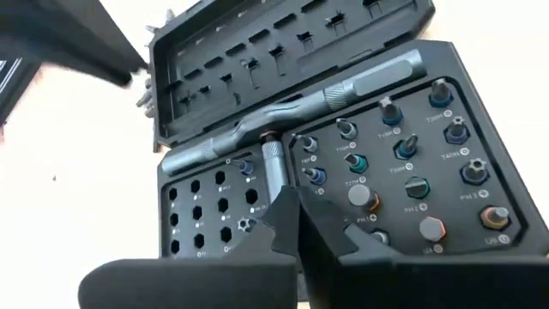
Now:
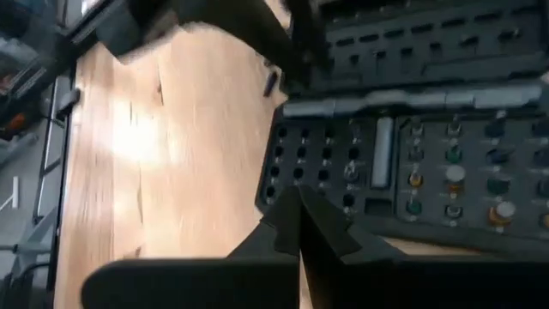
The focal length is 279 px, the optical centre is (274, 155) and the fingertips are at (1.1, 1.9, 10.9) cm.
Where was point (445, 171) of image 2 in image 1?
[348, 192]
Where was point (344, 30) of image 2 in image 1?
[209, 49]
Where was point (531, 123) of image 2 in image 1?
[426, 95]
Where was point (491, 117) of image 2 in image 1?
[379, 104]
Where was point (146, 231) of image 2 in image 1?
out of view
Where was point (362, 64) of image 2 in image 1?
[236, 82]
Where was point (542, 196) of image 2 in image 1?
[471, 185]
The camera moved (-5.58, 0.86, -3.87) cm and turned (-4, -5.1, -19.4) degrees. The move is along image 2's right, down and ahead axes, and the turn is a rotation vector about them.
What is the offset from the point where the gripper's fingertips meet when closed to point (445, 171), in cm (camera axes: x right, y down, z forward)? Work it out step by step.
Match in image 1: (348, 192)
Lens distortion: small
With the camera's turn undone = (348, 192) rotated by (4, 5.1, 19.4) degrees = (360, 200)
Shift in x = 360 - 445 = -85 px
Pixels from centre = 360 - 274 = 86 px
Depth = (focal length × move right - pixels from centre × move ahead) / shift = (279 × (-5.58) - 86 × (-3.87)) / (-85) = (-1556.82 - (-332.82)) / (-85) = -1224 / (-85) = 14.4 cm
Right of the camera = (x - centre x) × depth / focal length = (445 - 274) × 14.4 / 279 = 8.8 cm
Down from the camera = (y - centre y) × depth / focal length = (171 - 155) × 14.4 / 279 = 0.8 cm
From the fingertips = (right, down, depth) - fingertips = (8.8, 0.8, 14.4) - (1.1, 1.9, 10.9) = (7.7, -1.1, 3.5) cm
Would the fingertips close on that exact spot? no
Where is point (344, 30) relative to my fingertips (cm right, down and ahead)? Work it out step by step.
Match in image 1: (209, 49)
Lens distortion: small
With the camera's turn undone = (209, 49) rotated by (4, 5.1, 19.4) degrees = (275, 16)
Shift in x = 275 - 344 = -69 px
Pixels from centre = 275 - 274 = 1 px
Depth = (focal length × move right - pixels from centre × move ahead) / shift = (279 × (-5.58) - 1 × (-3.87)) / (-69) = (-1556.82 - (-3.87)) / (-69) = -1552.95 / (-69) = 22.5 cm
Right of the camera = (x - centre x) × depth / focal length = (344 - 274) × 22.5 / 279 = 5.6 cm
Down from the camera = (y - centre y) × depth / focal length = (30 - 155) × 22.5 / 279 = -10.1 cm
From the fingertips = (right, down, depth) - fingertips = (5.6, -10.1, 22.5) - (1.1, 1.9, 10.9) = (4.5, -12.0, 11.6) cm
Would the fingertips close on that exact spot? no
